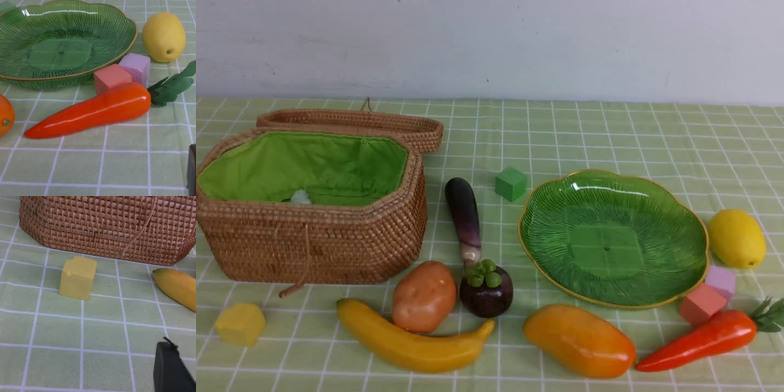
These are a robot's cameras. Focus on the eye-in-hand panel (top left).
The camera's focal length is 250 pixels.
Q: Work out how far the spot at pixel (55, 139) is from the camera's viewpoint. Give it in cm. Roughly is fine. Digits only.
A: 28
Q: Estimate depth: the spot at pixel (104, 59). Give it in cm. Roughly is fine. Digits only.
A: 39
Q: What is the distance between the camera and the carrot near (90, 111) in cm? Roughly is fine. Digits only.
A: 27
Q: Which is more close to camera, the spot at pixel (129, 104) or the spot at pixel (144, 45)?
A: spot at pixel (129, 104)
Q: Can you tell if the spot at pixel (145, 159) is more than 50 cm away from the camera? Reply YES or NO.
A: NO
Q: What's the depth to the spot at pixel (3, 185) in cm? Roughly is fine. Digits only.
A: 25
